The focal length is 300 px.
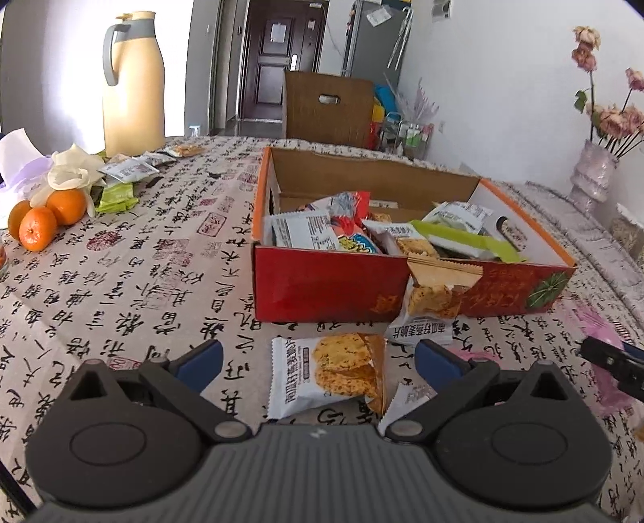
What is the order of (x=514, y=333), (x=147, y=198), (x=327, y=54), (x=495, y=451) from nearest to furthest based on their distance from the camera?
(x=495, y=451)
(x=514, y=333)
(x=147, y=198)
(x=327, y=54)

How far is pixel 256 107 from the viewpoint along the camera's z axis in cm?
410.8

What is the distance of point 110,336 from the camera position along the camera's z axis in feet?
0.605

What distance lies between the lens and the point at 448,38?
4.968 ft

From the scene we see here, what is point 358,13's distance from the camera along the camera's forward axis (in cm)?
211.7

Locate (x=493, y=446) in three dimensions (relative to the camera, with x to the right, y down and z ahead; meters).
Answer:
(0.036, 0.037, 0.047)

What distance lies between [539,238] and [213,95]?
3700 mm

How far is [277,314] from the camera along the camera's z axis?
0.719ft

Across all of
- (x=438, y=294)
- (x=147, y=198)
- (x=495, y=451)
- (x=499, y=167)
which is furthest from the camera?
(x=499, y=167)

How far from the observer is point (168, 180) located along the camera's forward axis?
410 mm

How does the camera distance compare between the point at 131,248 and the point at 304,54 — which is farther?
the point at 304,54

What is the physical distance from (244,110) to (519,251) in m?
4.687

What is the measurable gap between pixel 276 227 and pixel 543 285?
10.49 inches

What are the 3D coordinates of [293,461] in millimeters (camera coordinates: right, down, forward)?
(-5, 37, 49)

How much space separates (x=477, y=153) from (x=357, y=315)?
154.5cm

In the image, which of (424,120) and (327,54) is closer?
(424,120)

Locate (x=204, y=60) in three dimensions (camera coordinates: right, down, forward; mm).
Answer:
(-1176, -2125, 2366)

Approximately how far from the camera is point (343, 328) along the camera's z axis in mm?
230

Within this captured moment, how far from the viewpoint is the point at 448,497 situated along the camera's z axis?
3.7cm

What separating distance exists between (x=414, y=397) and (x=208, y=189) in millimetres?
368

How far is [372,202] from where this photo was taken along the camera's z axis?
417mm

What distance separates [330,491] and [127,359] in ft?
0.629

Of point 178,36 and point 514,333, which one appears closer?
point 514,333
